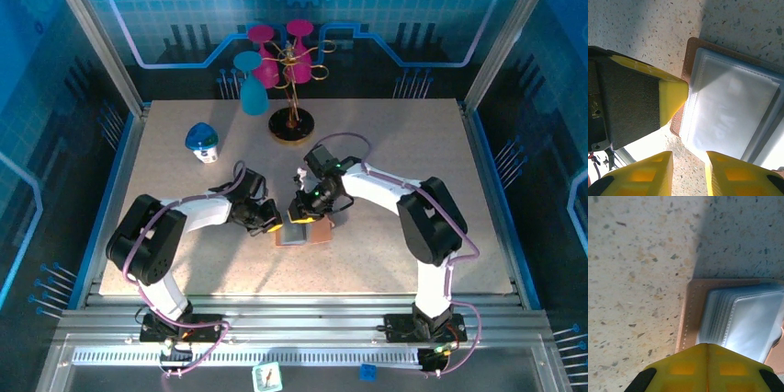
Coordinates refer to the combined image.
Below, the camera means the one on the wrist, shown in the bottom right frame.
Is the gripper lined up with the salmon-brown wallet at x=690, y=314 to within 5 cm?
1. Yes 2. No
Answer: 1.
